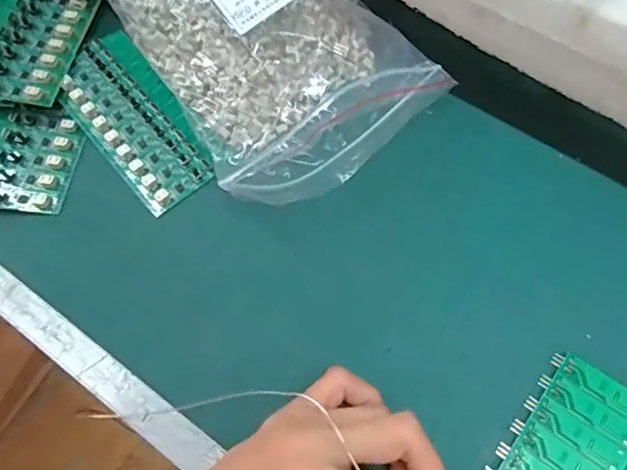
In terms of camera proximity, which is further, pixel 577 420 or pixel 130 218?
pixel 130 218

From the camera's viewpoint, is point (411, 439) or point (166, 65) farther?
point (166, 65)

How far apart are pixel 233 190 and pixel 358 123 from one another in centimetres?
10.0

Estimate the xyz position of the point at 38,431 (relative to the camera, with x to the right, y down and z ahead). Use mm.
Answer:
(-545, 397, 1151)

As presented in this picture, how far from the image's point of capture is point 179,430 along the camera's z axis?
0.282 m

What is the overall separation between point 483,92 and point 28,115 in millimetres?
321

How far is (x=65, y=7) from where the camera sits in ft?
1.314

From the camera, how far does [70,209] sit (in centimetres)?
35.3

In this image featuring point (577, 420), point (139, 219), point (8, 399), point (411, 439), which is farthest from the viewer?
point (8, 399)

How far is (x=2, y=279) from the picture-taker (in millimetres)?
331

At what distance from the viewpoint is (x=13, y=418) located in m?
1.106

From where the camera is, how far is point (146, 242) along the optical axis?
33.5 centimetres

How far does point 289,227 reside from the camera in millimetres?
322

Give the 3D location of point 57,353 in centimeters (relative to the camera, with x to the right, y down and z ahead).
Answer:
(-13.8, 6.5, 31.1)

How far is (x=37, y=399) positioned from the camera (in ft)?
3.688

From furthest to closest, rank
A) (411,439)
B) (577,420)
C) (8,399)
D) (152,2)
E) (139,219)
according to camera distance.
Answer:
(8,399) → (152,2) → (139,219) → (577,420) → (411,439)

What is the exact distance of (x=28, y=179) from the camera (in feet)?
1.178

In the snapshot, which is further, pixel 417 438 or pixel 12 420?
pixel 12 420

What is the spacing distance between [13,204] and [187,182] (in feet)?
0.353

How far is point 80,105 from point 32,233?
3.51 inches

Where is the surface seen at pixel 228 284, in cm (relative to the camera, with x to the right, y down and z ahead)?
(-4.9, 2.9, 32.4)

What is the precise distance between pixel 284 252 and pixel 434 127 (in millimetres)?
121

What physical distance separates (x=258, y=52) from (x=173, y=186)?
10.8cm
